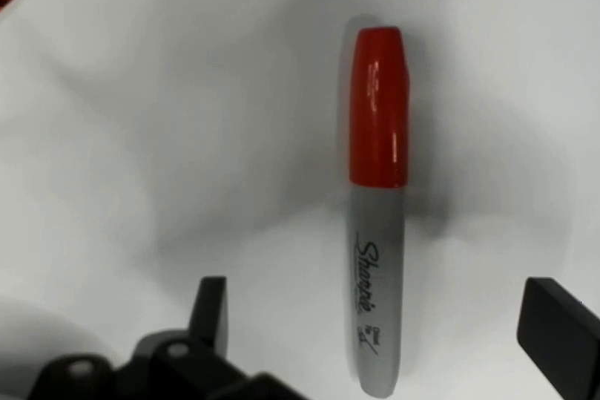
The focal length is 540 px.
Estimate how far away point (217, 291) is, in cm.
14.4
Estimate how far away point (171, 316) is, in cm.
21.8
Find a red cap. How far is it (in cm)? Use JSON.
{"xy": [379, 66], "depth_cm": 17.3}
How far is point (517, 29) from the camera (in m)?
0.183
